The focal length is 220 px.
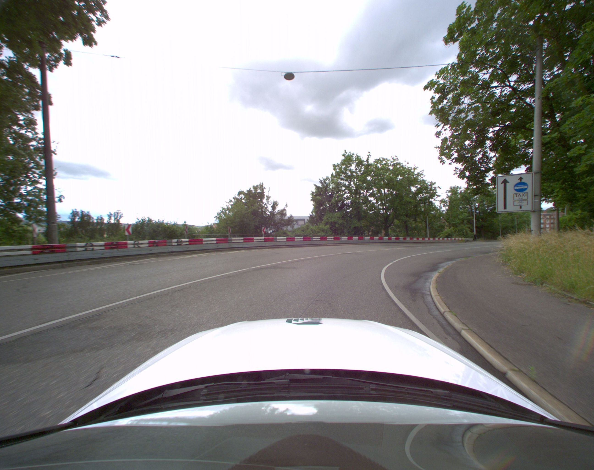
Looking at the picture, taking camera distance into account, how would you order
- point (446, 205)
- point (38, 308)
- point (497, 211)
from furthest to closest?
point (446, 205), point (497, 211), point (38, 308)

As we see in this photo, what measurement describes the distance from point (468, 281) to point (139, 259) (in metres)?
13.6

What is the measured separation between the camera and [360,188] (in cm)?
2879

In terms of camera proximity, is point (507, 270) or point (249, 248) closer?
point (507, 270)

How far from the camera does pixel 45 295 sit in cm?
516

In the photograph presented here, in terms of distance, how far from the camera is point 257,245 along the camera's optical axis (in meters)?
17.4

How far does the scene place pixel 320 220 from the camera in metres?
30.4

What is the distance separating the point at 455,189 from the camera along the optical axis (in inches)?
2090

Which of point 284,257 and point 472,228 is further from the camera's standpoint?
point 472,228

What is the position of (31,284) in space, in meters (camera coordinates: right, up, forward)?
(-7.36, -1.37, 6.07)

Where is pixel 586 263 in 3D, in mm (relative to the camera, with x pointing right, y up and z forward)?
(5731, -580, 4462)

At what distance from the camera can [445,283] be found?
6503mm

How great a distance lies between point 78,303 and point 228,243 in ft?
36.4

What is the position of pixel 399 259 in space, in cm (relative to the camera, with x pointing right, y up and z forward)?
(562, -149, 1274)

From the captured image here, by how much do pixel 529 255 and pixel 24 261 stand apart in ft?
55.2

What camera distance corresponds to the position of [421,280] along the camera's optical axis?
755 centimetres

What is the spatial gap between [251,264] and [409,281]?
6.67 metres

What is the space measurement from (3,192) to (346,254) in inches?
834

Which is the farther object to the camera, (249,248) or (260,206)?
(260,206)

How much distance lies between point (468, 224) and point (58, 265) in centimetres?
7493

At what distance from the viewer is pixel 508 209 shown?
1057cm

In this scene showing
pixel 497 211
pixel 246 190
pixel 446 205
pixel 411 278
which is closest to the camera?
pixel 411 278

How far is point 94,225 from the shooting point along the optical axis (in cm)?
1966
